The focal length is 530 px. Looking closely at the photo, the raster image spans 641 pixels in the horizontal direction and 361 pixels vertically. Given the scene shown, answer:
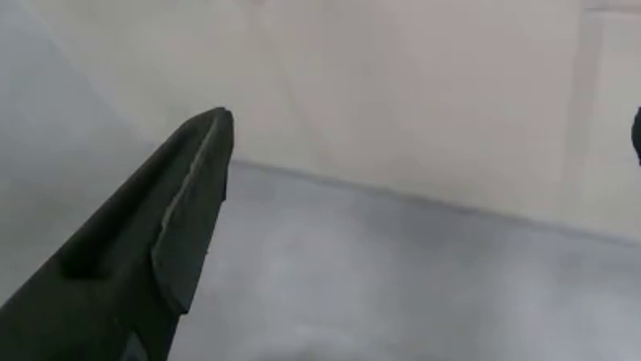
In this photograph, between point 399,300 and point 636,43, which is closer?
point 636,43

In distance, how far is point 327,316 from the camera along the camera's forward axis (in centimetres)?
98.3

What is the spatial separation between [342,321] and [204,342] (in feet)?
0.848

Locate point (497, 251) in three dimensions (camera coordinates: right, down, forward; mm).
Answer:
(322, 130, 946)

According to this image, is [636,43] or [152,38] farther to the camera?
[152,38]

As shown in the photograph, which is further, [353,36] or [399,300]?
[399,300]

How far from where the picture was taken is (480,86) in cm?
61.7

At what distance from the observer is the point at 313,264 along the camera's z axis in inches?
41.32

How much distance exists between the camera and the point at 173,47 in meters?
0.828

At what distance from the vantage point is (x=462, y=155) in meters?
0.746

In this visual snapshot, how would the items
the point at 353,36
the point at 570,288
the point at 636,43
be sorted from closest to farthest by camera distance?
the point at 636,43, the point at 353,36, the point at 570,288

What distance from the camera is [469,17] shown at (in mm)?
537

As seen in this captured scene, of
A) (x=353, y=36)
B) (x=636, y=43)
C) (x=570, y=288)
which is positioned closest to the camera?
(x=636, y=43)

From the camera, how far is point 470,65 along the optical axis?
23.38 inches

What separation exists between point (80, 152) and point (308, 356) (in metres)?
0.577

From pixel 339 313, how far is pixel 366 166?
28.1 cm

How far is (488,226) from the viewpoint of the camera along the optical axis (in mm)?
975

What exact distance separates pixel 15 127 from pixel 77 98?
114mm

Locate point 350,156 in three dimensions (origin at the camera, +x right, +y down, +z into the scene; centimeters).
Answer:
(5.2, -3.9, 88.0)

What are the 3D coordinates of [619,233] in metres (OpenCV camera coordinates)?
(0.442, 0.081, 0.742)

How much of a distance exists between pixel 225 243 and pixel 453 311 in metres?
0.484

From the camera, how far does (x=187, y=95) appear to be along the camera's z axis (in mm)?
929

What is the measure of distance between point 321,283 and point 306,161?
0.236 m
